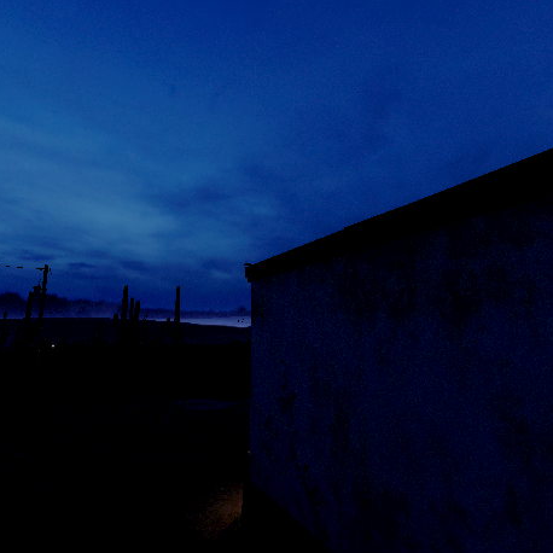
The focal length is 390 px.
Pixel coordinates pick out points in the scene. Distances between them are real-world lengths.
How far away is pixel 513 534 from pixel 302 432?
2.74 m

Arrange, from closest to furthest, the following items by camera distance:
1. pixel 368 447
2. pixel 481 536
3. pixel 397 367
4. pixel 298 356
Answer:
pixel 481 536 → pixel 397 367 → pixel 368 447 → pixel 298 356

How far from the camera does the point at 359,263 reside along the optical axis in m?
4.12

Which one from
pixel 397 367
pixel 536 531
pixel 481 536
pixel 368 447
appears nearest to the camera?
pixel 536 531

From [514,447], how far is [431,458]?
2.51ft

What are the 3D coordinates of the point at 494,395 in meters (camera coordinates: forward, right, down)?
(2.71, 1.53, 0.82)

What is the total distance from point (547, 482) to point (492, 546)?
0.68 meters

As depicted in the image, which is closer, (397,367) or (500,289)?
(500,289)

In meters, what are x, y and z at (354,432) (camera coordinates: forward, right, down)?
(4.09, 0.83, 1.60)

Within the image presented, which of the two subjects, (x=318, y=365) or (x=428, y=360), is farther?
(x=318, y=365)

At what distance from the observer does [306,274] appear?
202 inches

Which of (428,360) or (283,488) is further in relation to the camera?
(283,488)

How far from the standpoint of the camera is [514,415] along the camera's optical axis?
2576 mm

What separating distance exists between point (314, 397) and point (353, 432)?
786 millimetres

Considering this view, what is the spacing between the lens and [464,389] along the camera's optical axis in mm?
2924

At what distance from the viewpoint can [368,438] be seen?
3.88 m

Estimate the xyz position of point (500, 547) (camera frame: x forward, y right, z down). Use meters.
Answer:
(2.65, 1.50, 1.79)

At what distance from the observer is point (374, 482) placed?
3779 millimetres

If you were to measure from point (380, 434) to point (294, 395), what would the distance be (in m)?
1.71

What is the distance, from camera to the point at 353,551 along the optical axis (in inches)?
159

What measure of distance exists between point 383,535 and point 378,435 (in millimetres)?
847

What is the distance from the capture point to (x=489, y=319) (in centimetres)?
275

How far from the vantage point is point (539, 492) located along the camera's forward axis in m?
2.44
